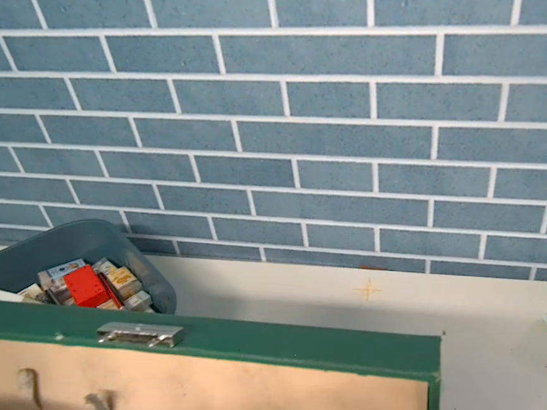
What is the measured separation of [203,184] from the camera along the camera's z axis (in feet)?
1.802

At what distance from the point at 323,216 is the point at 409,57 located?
20.3cm

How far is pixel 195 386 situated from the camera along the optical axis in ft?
0.645

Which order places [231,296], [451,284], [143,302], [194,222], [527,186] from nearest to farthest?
[527,186], [451,284], [143,302], [231,296], [194,222]

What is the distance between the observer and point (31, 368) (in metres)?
0.226

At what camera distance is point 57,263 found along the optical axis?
0.566 m

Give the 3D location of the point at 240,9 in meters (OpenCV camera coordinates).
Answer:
(-0.026, -0.172, 0.422)

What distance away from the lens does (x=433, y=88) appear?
0.389 m

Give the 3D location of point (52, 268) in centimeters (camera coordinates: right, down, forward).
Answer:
(-25.3, 7.2, 56.3)

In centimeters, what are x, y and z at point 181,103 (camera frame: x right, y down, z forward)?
(-9.4, -10.2, 49.9)

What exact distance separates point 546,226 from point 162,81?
0.444 m

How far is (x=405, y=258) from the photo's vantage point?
501mm

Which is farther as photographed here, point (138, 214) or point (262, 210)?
point (138, 214)

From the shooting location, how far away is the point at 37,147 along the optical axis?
0.606m

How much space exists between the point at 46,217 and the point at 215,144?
30.5 centimetres

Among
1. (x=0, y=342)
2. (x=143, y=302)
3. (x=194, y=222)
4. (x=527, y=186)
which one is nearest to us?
(x=0, y=342)

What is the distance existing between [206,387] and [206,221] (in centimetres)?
39.2

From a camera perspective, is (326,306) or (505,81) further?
(326,306)

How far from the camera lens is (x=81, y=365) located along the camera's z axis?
0.708 feet

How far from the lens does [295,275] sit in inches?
20.70

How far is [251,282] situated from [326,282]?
94mm

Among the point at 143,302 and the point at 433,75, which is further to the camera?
the point at 143,302

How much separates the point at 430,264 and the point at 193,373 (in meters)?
0.375
